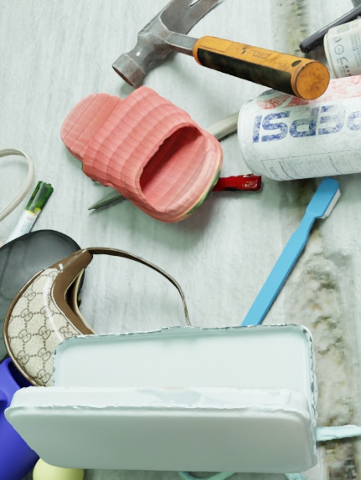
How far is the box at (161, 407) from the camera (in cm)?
56.4
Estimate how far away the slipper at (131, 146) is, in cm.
72.9
